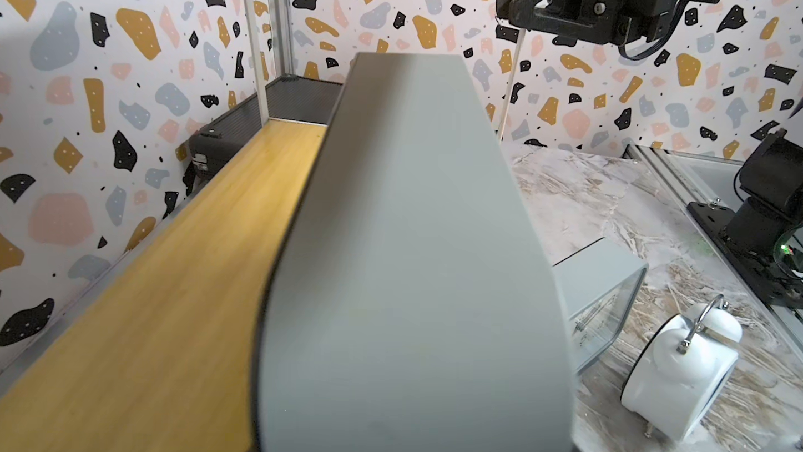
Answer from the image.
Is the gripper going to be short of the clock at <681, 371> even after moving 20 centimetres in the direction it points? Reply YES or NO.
NO
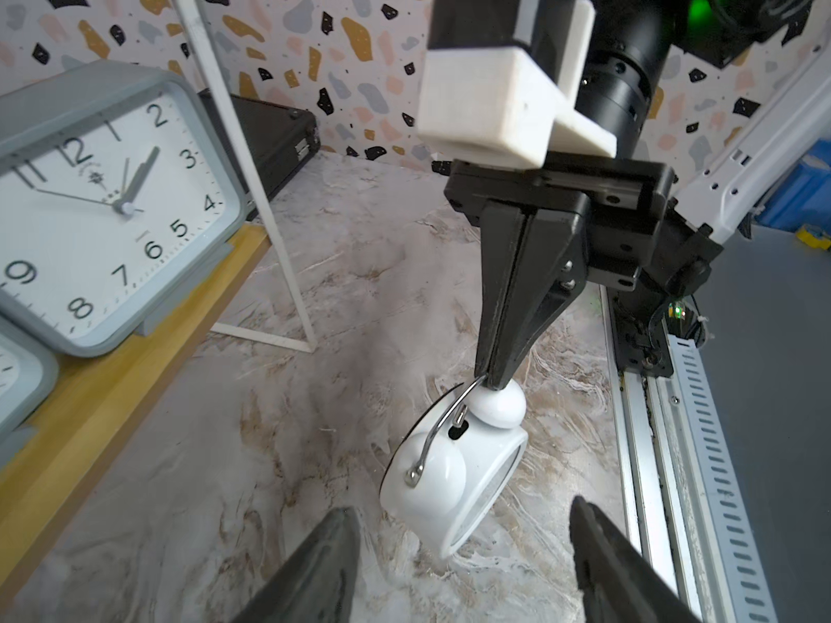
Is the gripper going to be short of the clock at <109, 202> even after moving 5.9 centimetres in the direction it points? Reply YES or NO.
YES
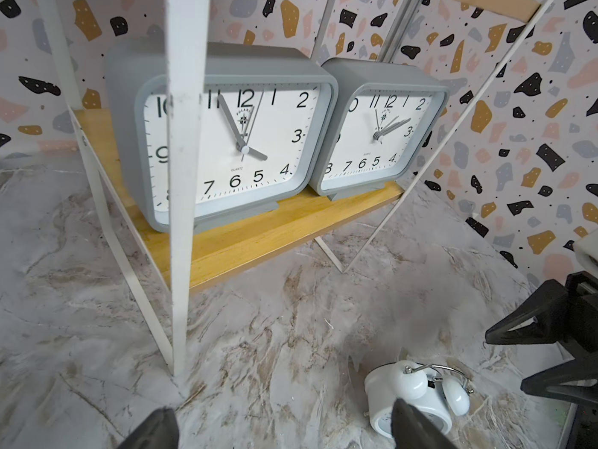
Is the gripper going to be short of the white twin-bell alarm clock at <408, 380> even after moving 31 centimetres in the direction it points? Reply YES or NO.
NO
